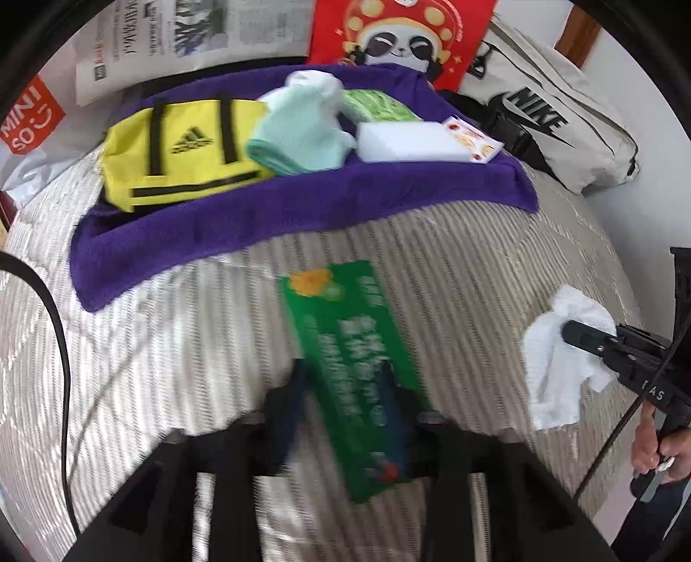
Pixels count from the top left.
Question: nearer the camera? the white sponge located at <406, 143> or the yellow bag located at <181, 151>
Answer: the yellow bag

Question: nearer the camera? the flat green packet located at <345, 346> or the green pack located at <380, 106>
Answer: the flat green packet

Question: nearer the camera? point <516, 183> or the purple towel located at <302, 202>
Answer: the purple towel located at <302, 202>

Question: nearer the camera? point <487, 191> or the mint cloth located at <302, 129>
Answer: the mint cloth located at <302, 129>

